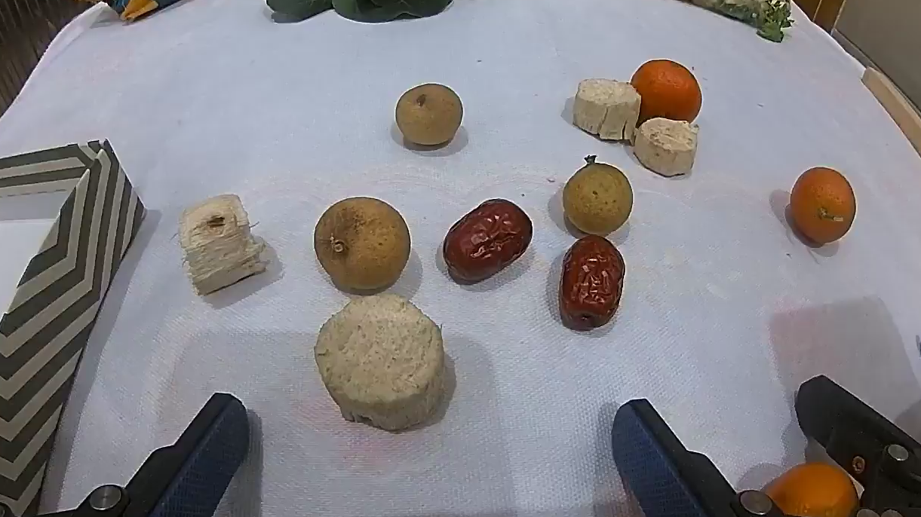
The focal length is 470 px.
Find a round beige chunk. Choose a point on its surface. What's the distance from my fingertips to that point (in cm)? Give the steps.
Where the fingertips would meet: pixel (428, 403), depth ≈ 13.1 cm
Round beige chunk: pixel (379, 356), depth ≈ 10.5 cm
Ahead = object depth - fingertip depth = 10.5 - 13.1 = -2.6 cm
Right of the fingertips ≈ -1.1 cm
Down from the fingertips ≈ -1.8 cm
Distance = sqrt(ahead^2 + right^2 + down^2) = sqrt((-2.6)^2 + (-1.1)^2 + (-1.8)^2) = 3.3 cm
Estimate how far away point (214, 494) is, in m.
0.088
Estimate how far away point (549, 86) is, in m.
0.204
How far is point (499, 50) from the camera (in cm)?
22.3
